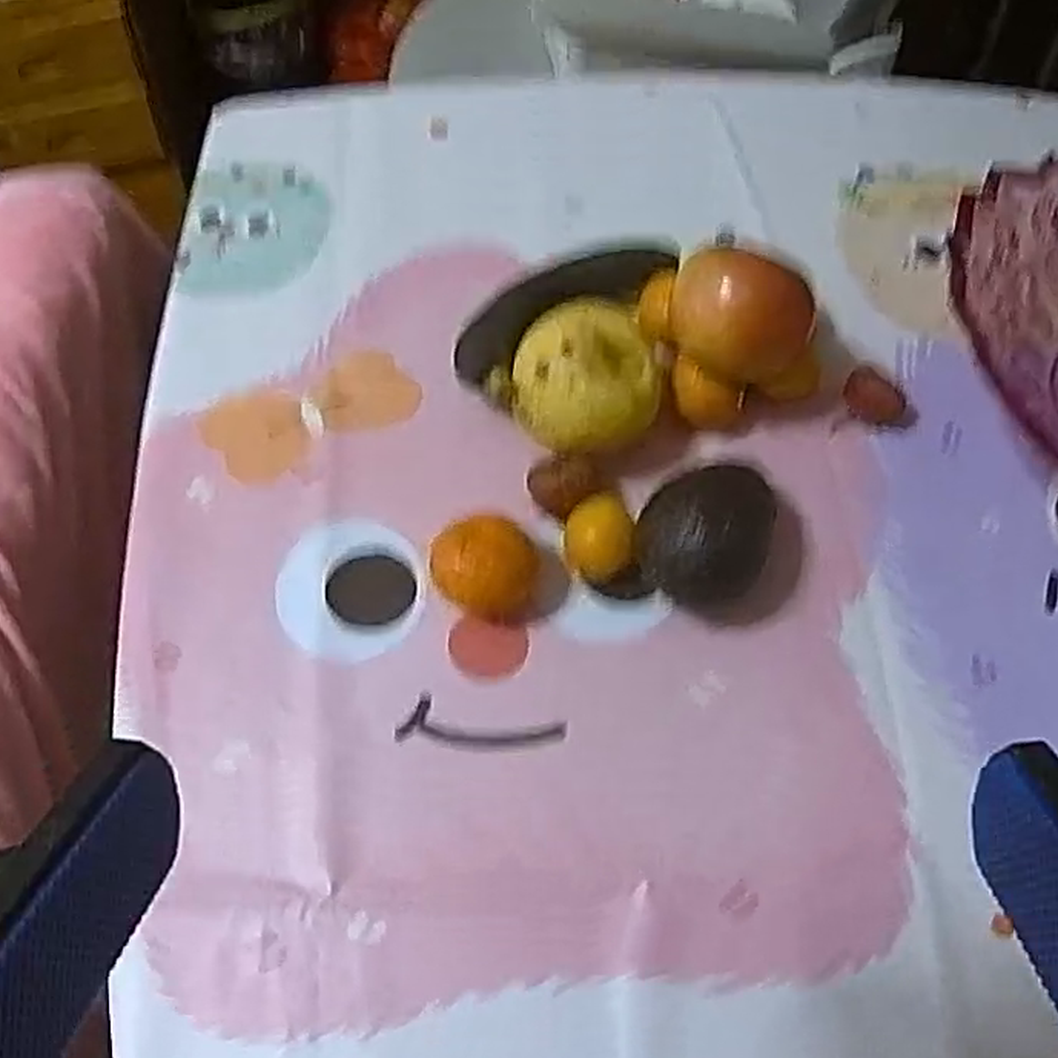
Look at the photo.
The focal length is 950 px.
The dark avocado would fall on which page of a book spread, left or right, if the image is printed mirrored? Left.
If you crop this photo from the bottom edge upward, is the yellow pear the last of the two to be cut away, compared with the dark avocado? Yes.
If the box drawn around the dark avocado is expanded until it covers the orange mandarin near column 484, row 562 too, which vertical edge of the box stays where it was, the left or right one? Right.
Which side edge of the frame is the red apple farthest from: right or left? Left.
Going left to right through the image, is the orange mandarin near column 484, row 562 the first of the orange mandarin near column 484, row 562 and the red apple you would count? Yes.
